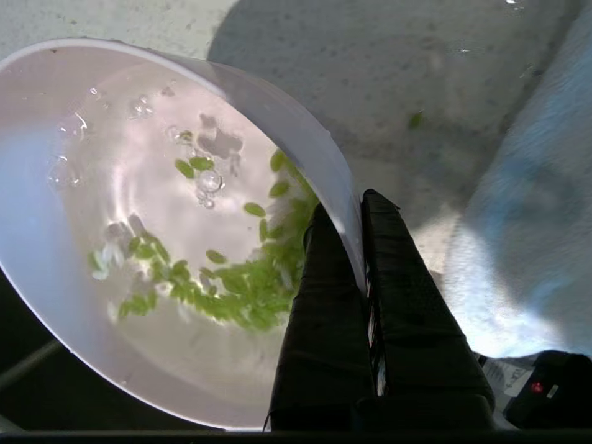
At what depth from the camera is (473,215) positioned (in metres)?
0.167

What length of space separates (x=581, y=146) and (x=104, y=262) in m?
0.195

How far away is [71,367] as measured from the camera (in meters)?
0.666

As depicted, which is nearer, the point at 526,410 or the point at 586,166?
the point at 586,166

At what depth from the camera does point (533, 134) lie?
0.152 metres

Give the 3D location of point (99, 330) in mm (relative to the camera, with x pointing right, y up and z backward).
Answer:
(-79, -44, -167)

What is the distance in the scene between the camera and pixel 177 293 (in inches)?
6.73

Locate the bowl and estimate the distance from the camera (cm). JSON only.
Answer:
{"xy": [51, 184], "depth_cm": 15.8}

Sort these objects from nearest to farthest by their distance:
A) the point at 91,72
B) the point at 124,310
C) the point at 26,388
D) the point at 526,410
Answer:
1. the point at 91,72
2. the point at 124,310
3. the point at 26,388
4. the point at 526,410

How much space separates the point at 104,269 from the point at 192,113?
0.250ft

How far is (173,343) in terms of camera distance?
0.558 feet

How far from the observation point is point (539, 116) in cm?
15.0

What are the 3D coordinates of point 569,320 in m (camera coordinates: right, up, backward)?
(0.114, -0.041, -0.158)

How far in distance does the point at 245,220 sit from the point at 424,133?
3.59 inches

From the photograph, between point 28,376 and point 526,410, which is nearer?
point 28,376

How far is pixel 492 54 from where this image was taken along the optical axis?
0.514ft

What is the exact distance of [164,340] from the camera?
170 millimetres

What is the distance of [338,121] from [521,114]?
0.081 metres
